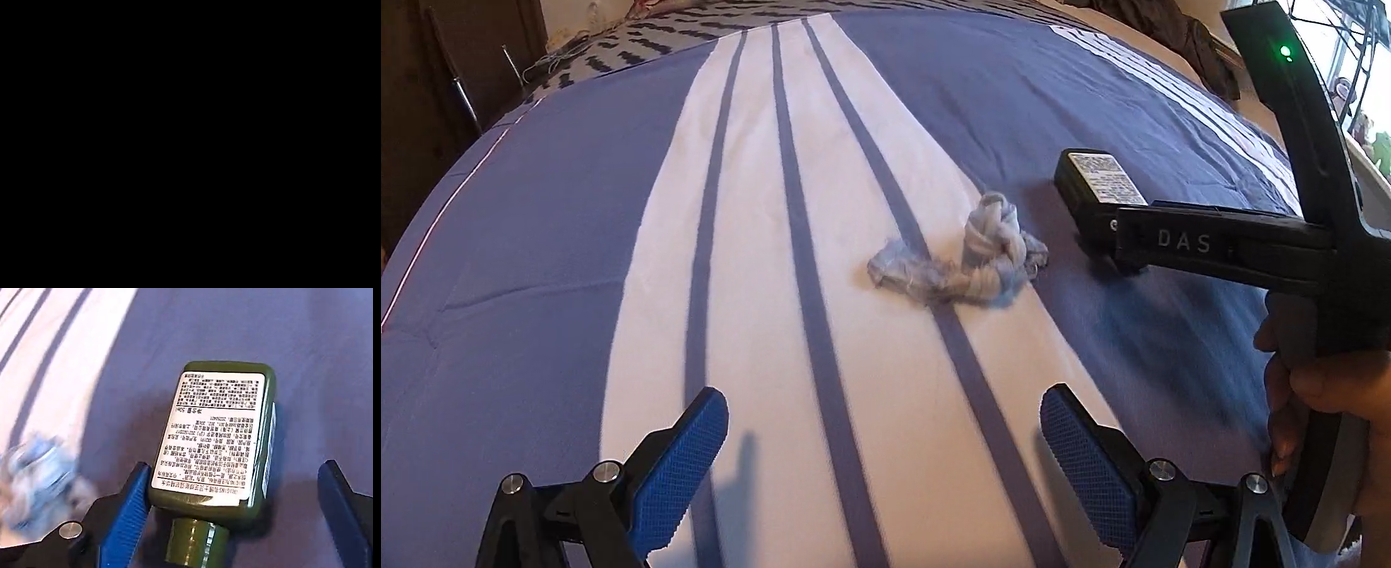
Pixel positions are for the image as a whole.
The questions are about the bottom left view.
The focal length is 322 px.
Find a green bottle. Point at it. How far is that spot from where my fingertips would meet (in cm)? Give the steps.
Where the fingertips would meet: pixel (235, 478), depth ≈ 12.9 cm
Green bottle: pixel (216, 440), depth ≈ 11.1 cm
Ahead = object depth - fingertip depth = 11.1 - 12.9 = -1.8 cm
Right of the fingertips ≈ -0.7 cm
Down from the fingertips ≈ -1.9 cm
Distance = √(ahead² + right² + down²) = √((-1.8)² + (-0.7)² + (-1.9)²) = 2.7 cm
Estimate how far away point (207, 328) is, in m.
0.187
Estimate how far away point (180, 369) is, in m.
0.169
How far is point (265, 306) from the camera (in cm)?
19.4
